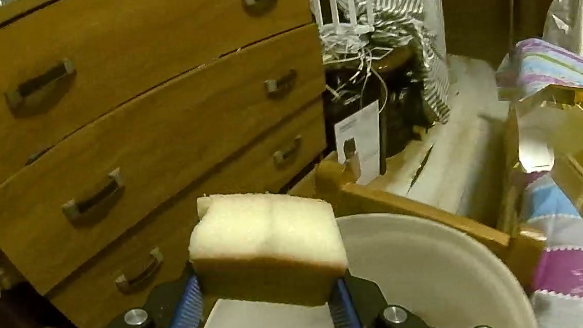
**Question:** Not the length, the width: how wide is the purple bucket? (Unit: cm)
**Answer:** not visible

**Question:** Point to a bucket, then give the depth in cm.
**Answer:** (443, 252), 23.4 cm

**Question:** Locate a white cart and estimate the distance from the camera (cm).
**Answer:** not found

**Question:** How much jaw opening does the sponge require? (Unit: cm)
**Answer:** 5.0

